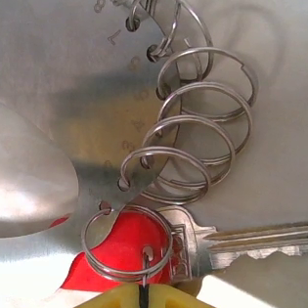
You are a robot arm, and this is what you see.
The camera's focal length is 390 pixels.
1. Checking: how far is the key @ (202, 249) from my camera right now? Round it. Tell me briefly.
The depth of the key @ (202, 249) is 10 cm.
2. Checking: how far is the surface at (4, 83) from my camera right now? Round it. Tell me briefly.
The depth of the surface at (4, 83) is 12 cm.
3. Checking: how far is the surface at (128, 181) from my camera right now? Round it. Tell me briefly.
The depth of the surface at (128, 181) is 11 cm.
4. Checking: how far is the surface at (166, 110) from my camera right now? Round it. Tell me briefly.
The depth of the surface at (166, 110) is 10 cm.
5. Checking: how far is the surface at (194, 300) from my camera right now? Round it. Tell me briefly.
The depth of the surface at (194, 300) is 8 cm.
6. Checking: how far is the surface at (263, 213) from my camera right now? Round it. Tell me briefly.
The depth of the surface at (263, 213) is 10 cm.
